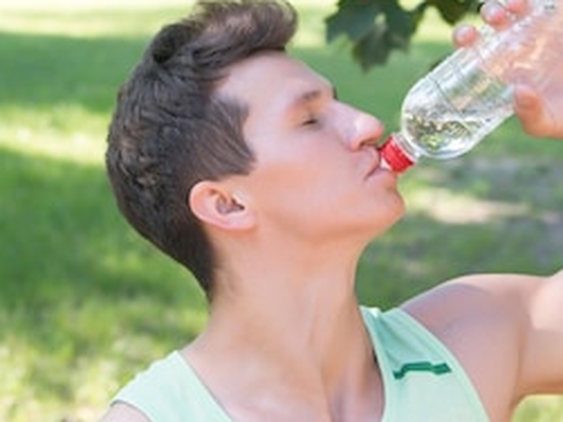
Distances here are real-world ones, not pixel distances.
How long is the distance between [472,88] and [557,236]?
229 inches

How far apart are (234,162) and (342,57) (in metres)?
14.2

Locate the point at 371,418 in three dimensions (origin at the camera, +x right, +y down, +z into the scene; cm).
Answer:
(9, 20, 198)

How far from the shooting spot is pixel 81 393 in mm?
5555

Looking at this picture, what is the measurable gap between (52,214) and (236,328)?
642cm

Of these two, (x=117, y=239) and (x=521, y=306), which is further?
(x=117, y=239)

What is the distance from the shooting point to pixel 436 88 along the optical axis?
103 inches

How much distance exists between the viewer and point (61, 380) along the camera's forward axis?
5694mm

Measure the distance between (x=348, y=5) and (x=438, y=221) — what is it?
16.4 ft

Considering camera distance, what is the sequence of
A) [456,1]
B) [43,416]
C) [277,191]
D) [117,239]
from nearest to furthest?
[277,191]
[456,1]
[43,416]
[117,239]

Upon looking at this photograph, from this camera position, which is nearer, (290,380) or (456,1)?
(290,380)

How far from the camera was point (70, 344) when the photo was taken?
6.04 metres

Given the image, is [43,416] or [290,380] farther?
[43,416]

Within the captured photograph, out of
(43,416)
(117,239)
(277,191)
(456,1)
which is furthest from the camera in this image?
(117,239)

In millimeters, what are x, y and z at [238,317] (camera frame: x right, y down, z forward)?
(-41, 102, 1975)

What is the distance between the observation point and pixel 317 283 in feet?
6.51

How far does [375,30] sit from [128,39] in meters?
13.4

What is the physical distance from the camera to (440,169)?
33.7 feet

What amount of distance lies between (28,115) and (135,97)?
958 cm

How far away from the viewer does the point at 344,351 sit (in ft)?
6.59

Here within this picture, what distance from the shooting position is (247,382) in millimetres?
1946

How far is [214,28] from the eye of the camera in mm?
1997

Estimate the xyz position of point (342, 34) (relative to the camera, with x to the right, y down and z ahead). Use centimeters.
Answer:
(11, -32, 375)
